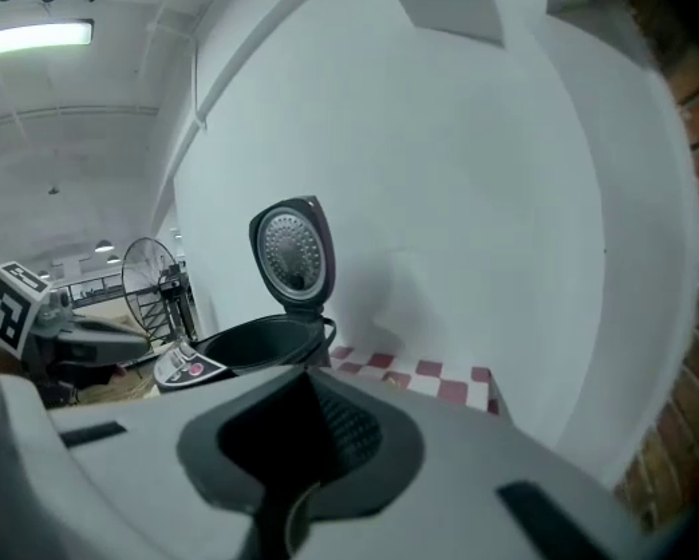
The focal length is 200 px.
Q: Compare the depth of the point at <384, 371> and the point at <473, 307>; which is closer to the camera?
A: The point at <473, 307> is closer.
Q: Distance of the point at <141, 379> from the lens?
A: Roughly 147.5 cm.
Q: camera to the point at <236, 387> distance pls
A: It's about 7.3 cm away.
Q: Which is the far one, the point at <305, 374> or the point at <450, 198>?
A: The more distant is the point at <450, 198>.
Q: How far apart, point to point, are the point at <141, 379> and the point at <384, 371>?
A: Just about 284.2 cm.
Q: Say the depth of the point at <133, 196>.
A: 229.7 cm or so.
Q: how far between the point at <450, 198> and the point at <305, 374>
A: It's about 47.2 cm.
